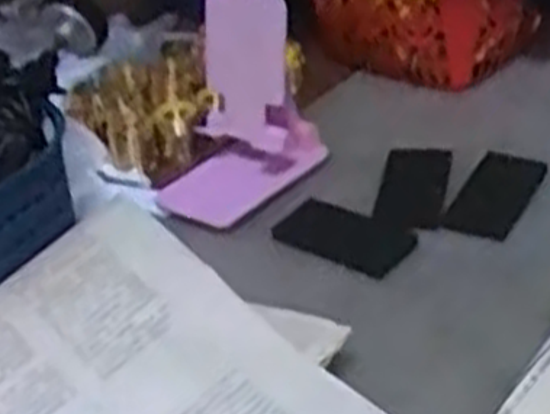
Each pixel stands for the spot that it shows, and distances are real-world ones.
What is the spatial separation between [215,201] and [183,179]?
1.32 inches

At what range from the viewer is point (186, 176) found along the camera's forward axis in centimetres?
73.5

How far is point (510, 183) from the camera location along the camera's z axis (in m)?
0.69

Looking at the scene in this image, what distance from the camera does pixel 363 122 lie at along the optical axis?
2.558ft

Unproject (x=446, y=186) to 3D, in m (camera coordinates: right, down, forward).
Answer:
(0.106, -0.012, 0.694)

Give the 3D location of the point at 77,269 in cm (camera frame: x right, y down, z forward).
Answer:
(-10.0, 3.2, 56.7)

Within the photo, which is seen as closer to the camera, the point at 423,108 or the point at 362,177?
the point at 362,177

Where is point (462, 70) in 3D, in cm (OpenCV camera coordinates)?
(13.2, -9.6, 80.0)

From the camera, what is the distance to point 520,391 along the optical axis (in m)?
0.52

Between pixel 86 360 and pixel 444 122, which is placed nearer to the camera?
pixel 86 360

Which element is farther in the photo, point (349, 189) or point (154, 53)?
point (154, 53)

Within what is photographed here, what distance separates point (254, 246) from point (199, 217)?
51 millimetres

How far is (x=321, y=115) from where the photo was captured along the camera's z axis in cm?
79.6

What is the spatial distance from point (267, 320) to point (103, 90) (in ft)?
1.04

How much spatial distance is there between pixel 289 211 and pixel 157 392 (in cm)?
20.0

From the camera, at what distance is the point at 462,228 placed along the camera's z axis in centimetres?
66.1

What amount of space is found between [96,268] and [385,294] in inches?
6.52

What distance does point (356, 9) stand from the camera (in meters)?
0.82

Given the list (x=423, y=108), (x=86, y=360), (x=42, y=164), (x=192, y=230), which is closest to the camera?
(x=86, y=360)

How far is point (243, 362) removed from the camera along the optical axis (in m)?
0.54

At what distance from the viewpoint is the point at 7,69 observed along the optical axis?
26.38 inches

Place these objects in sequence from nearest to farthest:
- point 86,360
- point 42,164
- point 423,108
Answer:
point 86,360 → point 42,164 → point 423,108

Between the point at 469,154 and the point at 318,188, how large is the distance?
0.331 feet
